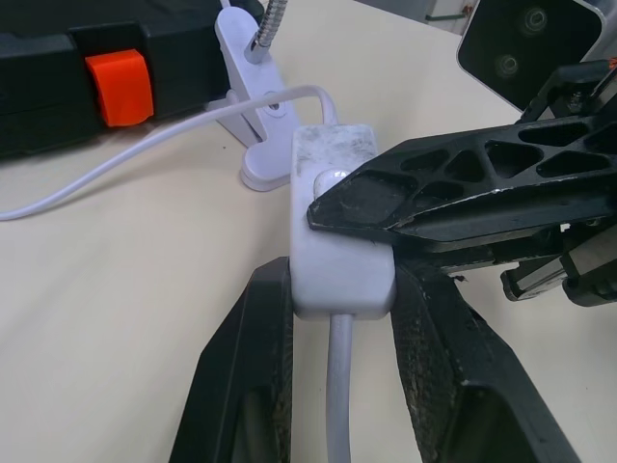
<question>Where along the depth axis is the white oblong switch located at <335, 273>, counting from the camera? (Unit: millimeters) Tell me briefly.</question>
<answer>Roughly 83 mm from the viewpoint.</answer>
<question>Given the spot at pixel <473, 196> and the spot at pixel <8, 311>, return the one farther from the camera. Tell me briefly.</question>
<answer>That's the spot at pixel <8, 311>.</answer>
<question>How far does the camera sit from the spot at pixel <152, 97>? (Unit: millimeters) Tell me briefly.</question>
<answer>It's about 239 mm away.</answer>
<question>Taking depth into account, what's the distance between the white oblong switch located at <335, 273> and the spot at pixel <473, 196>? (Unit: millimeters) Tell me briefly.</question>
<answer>Estimated: 34 mm.</answer>
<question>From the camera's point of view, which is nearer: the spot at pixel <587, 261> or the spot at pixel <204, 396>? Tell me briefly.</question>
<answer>The spot at pixel <204, 396> is closest.</answer>
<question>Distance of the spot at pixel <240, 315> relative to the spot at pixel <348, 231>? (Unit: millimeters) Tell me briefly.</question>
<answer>It comes to 31 mm.</answer>
